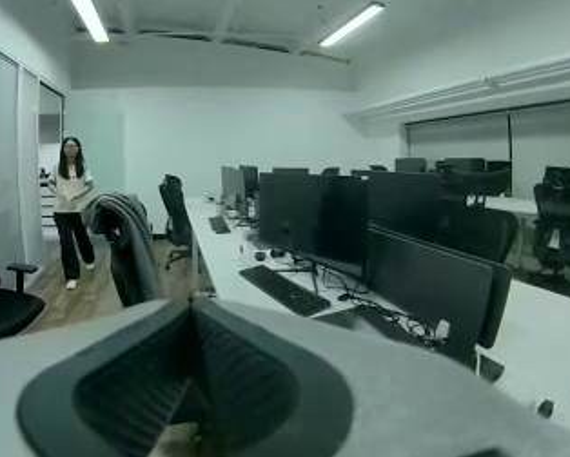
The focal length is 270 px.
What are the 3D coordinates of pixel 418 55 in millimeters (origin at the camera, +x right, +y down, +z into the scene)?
(2122, -2350, 3550)

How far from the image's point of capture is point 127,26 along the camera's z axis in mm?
2946

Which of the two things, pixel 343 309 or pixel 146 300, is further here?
pixel 343 309

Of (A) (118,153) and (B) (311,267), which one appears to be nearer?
(B) (311,267)

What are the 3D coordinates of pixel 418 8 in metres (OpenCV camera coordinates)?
(2.132, -2.869, 3.123)

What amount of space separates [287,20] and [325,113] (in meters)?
1.842

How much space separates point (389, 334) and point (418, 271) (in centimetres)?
22.6

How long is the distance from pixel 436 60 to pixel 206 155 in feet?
12.131

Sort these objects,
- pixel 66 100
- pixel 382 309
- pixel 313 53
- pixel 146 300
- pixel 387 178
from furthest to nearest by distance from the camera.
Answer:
pixel 313 53 → pixel 66 100 → pixel 387 178 → pixel 382 309 → pixel 146 300

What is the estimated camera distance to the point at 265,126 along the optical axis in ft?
14.850

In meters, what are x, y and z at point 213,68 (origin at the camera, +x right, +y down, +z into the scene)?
(-1.087, -2.700, 3.968)

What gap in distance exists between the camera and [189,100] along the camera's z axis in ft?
12.737

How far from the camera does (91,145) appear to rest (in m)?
3.290

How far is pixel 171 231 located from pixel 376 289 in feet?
8.641

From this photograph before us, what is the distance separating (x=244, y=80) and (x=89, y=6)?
2.948 m

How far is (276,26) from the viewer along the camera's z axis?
3.869 meters

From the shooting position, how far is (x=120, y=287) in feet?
2.381

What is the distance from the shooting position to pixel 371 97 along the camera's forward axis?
15.674 ft

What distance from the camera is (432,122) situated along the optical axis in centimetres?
414.4

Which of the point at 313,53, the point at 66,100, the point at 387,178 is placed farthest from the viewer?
the point at 313,53

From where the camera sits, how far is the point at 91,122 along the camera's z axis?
322.0 centimetres

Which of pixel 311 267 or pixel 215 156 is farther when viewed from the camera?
pixel 215 156

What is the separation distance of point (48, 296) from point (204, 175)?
2.879 m
